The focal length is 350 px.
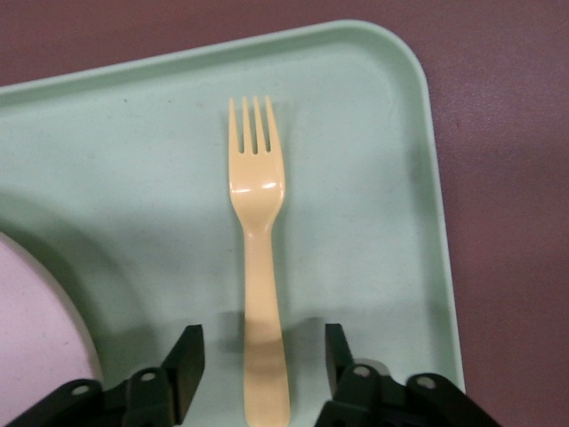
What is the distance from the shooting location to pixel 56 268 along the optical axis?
0.167 meters

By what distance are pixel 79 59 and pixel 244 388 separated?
0.172 meters

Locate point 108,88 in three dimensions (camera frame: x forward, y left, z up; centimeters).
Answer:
(15.7, 8.2, 5.8)

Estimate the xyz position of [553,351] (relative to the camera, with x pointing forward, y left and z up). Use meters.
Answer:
(0.164, -0.128, -0.066)

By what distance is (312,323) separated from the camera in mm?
164

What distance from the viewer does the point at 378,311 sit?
0.161 metres

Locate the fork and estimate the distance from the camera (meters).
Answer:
[258, 258], 0.155 meters

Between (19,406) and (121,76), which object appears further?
(19,406)

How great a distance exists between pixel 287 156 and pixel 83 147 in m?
0.097

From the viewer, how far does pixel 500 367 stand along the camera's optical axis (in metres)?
0.166

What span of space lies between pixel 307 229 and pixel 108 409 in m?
0.100

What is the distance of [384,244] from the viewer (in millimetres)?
158

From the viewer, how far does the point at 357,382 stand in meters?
0.108

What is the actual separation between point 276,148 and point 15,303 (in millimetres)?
146

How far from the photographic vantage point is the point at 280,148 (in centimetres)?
15.2

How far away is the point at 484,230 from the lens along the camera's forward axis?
159 millimetres
